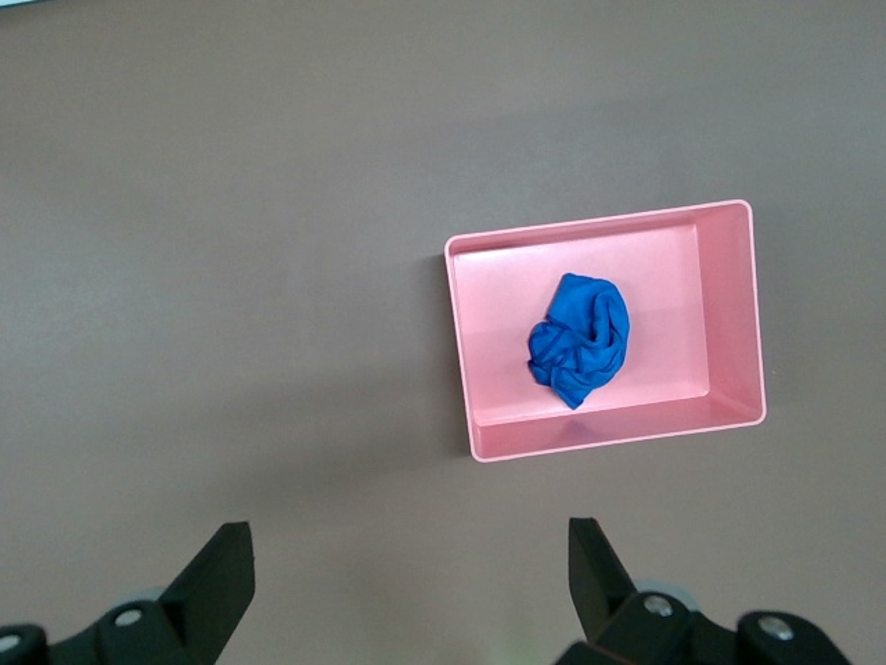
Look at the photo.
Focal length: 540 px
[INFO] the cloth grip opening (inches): 4.0
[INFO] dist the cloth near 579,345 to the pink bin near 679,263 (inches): 6.6
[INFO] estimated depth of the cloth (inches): 24.3
